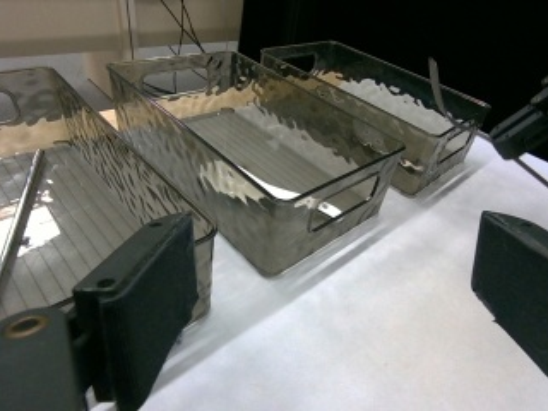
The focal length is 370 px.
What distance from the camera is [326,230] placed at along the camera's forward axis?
299 mm

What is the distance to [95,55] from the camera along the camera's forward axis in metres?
1.56

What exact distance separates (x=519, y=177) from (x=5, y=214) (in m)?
0.55

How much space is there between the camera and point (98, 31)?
1.39m

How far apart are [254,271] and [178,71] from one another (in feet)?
0.86

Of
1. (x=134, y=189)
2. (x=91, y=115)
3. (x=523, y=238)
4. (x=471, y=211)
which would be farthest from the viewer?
(x=471, y=211)

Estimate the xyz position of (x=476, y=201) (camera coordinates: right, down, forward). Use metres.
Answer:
(0.230, -0.005, 0.402)

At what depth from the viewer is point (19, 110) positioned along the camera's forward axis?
354 mm

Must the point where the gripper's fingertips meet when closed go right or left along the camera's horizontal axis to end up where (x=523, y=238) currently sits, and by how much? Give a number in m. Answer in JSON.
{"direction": "right", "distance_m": 0.035}

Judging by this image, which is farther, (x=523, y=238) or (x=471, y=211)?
(x=471, y=211)

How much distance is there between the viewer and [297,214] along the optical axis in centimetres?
25.4

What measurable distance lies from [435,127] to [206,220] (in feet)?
1.28

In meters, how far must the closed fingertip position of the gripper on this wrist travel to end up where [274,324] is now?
0.16

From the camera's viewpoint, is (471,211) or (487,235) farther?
(471,211)

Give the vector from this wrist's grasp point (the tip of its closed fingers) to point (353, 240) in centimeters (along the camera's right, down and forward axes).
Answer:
(5.2, 2.4, 21.7)

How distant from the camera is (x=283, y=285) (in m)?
0.28

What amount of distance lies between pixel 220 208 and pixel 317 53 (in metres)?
0.36

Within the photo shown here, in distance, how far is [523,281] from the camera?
75 millimetres

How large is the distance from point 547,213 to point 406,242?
20.5cm

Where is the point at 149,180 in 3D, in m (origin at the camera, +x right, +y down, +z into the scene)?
(-0.085, -0.017, 0.264)

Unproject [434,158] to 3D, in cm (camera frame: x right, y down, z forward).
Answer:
(16.5, -4.8, 36.8)

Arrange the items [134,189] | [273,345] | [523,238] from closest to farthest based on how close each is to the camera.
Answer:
[523,238] < [273,345] < [134,189]

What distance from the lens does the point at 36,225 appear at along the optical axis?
298mm

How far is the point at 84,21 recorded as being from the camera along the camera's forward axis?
1.34 m

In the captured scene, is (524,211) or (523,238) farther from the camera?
(524,211)

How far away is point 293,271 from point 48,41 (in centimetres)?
138.4

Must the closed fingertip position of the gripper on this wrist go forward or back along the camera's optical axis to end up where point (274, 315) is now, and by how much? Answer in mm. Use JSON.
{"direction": "forward", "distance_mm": 147}
